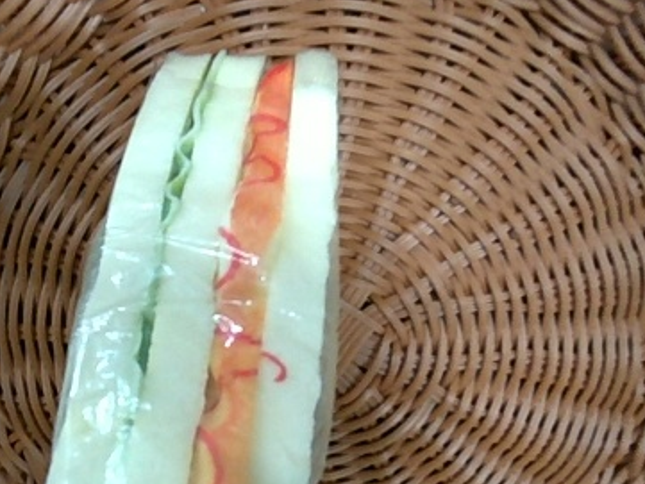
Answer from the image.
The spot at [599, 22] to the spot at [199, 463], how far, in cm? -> 15.6 centimetres
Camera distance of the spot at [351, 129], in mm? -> 207 millimetres
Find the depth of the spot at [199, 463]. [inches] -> 4.7 inches
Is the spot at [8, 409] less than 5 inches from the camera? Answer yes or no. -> no
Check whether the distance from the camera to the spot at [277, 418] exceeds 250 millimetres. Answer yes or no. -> no
